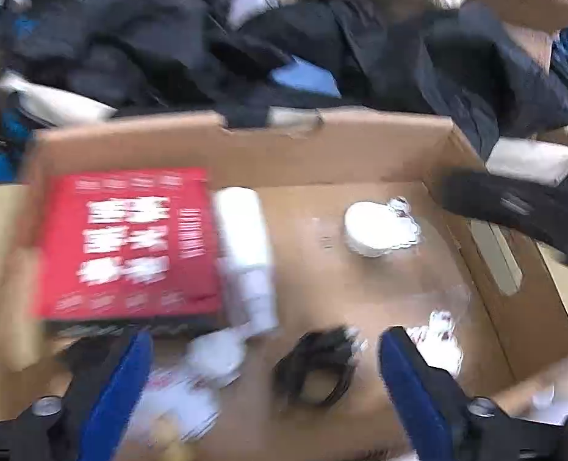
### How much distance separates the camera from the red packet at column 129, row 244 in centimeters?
It's about 20.6 centimeters away.

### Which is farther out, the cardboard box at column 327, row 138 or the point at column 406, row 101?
The point at column 406, row 101 is deeper.

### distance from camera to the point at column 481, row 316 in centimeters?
Around 25.3 centimeters.

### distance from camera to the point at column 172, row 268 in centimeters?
20.1 centimeters or so.

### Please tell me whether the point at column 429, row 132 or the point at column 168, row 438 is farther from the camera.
The point at column 429, row 132 is more distant.

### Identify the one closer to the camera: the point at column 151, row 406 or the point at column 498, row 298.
The point at column 151, row 406 is the nearer one.

